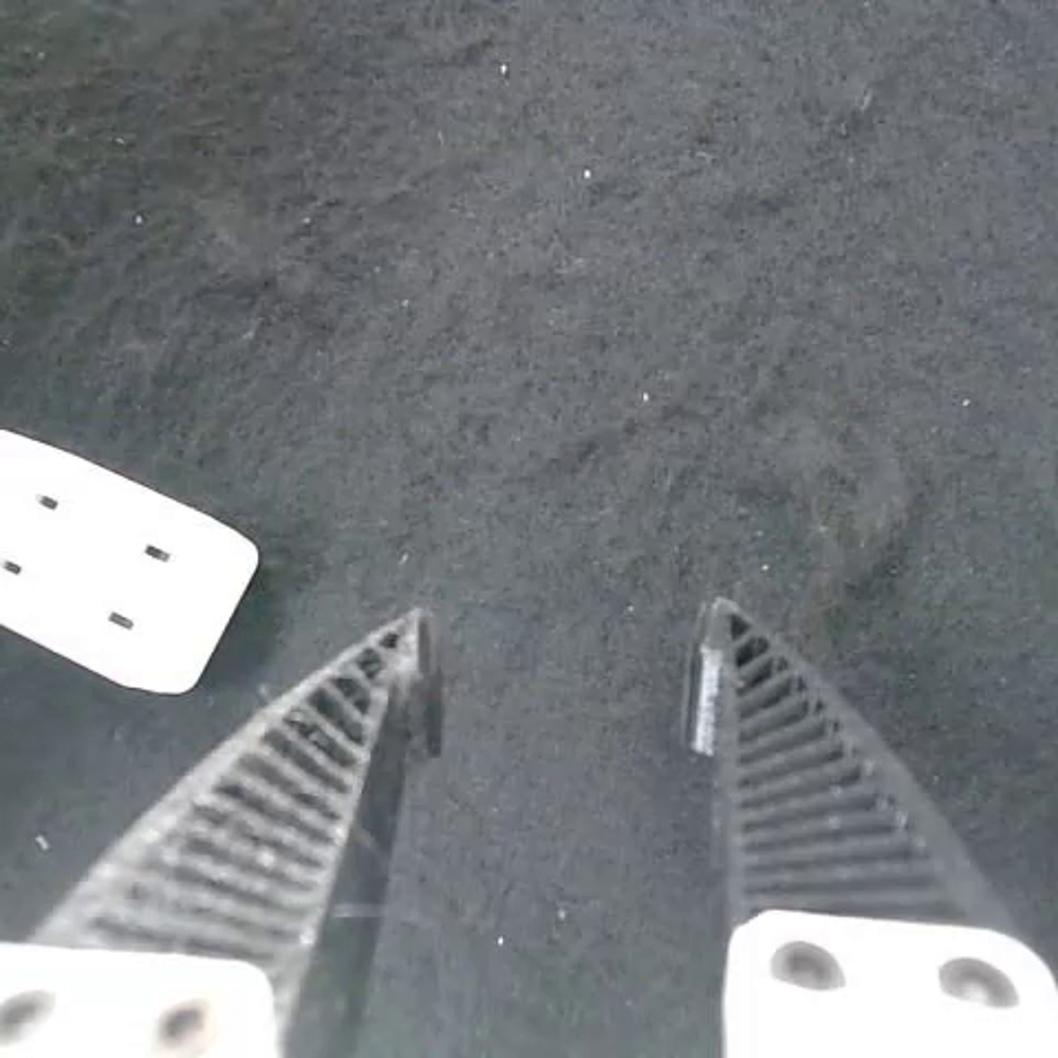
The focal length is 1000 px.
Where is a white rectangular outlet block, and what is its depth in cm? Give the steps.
Pixel: (87, 560)
Edge pixels: (35, 639), (118, 474)
Size in the image = √((118 - 35)² + (639 - 474)²) = 185 px
Actual size ≈ 3.0 cm
Distance from the camera = focal length × actual size / size in the image = 1000 × 3.0 / 185 = 16.2 cm
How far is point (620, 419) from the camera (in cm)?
18.4
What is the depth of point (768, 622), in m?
0.176
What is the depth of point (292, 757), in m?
0.103
